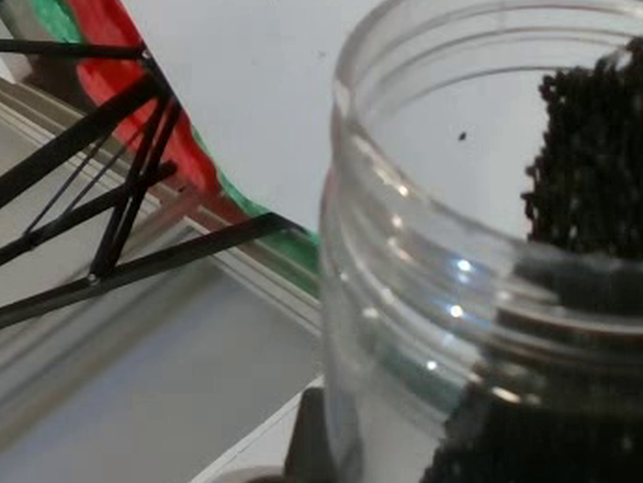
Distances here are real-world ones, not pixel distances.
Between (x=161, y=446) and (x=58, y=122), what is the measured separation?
72.0 centimetres

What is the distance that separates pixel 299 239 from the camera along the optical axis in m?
0.995

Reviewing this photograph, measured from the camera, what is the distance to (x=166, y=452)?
0.920 metres

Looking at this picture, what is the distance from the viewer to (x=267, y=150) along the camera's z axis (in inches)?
28.04

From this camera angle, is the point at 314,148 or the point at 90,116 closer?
the point at 314,148

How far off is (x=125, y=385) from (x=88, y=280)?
0.222 m

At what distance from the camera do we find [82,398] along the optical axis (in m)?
1.023

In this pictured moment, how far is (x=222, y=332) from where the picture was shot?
1.026 m

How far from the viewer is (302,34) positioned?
1.816 ft

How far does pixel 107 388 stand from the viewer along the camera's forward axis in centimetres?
102.3

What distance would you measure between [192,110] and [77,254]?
415mm

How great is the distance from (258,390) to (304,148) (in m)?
0.341

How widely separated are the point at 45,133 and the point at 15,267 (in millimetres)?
408

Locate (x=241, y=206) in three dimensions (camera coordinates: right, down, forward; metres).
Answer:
(-0.076, -0.034, 1.069)

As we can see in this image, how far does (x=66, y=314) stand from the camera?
3.418ft

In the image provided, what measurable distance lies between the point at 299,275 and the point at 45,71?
835 mm

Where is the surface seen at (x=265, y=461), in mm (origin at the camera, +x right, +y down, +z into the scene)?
(-43, 170, 869)

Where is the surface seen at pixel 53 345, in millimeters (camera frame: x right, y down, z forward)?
(-246, 96, 1027)

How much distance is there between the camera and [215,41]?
663 millimetres
